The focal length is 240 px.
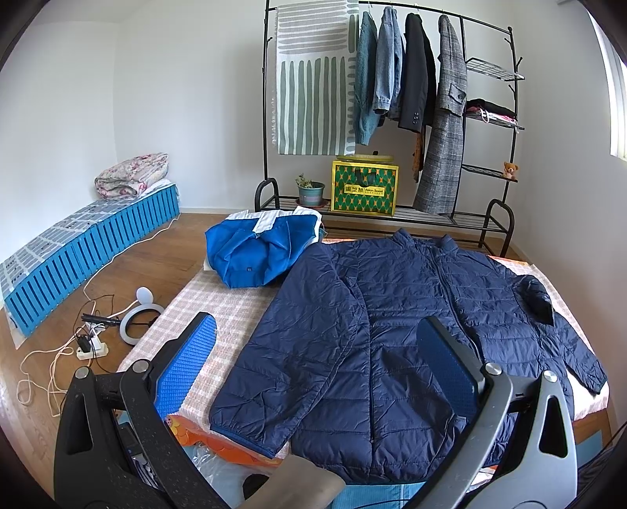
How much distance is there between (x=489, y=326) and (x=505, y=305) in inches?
5.06

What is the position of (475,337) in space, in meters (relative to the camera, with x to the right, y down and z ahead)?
(0.309, 0.172, 0.366)

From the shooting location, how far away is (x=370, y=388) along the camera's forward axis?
0.321m

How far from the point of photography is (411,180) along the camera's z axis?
1439 millimetres

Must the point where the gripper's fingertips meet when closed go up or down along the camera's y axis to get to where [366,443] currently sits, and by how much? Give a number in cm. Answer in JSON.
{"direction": "down", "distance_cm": 22.3}

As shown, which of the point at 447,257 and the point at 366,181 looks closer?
the point at 447,257

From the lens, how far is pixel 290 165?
1.615 m

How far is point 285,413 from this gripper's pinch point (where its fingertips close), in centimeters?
27.1

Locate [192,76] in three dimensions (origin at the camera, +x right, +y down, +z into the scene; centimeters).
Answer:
(-98.1, -138.9, 140.7)

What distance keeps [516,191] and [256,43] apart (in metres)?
2.214

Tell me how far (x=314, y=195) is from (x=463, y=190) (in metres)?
1.087

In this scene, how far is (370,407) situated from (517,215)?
6.151 feet

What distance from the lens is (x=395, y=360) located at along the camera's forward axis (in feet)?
1.184

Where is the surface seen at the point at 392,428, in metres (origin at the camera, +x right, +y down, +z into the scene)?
(0.107, 0.247, 0.250)

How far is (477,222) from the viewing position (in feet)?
4.331

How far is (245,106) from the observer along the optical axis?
1.490 metres

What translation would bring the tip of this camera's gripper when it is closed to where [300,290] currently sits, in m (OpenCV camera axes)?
(-0.028, 0.056, 0.378)

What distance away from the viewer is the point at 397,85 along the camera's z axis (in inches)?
30.99

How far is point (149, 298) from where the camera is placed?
916mm

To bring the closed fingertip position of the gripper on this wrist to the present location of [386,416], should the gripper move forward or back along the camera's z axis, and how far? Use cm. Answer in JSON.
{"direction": "forward", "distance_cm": 13.9}

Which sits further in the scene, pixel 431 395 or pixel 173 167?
pixel 173 167

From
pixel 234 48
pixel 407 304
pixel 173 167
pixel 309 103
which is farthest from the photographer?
pixel 173 167

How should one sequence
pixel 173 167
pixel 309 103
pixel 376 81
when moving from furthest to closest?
pixel 173 167, pixel 309 103, pixel 376 81

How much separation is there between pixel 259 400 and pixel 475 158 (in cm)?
181.1

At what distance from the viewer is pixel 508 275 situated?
0.571 m

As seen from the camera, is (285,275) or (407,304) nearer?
(407,304)

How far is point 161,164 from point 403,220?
6.381ft
